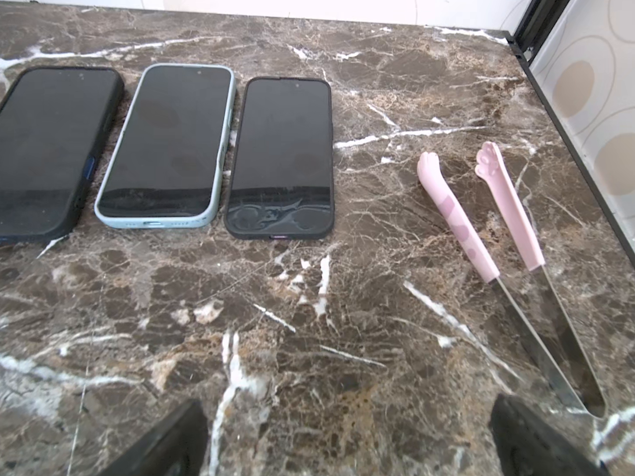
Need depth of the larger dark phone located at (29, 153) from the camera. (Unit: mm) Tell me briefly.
Depth: 231 millimetres.

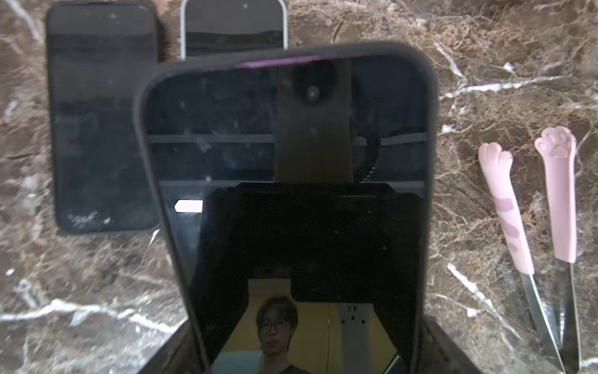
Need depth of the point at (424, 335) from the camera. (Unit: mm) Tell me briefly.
Depth: 81 millimetres.

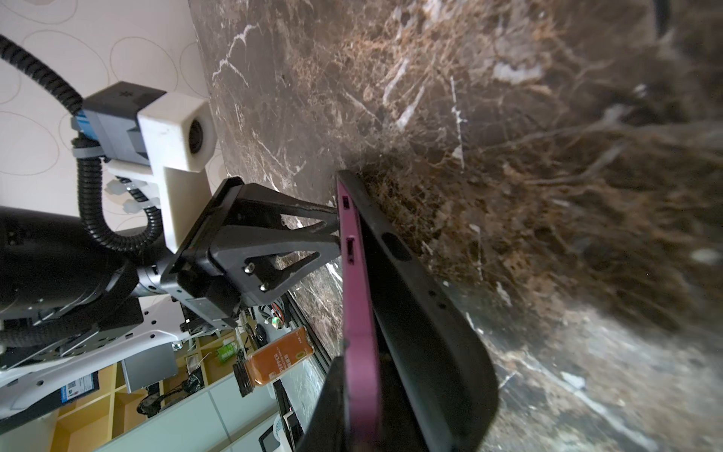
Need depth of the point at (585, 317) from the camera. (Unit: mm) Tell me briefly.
Depth: 87 millimetres.

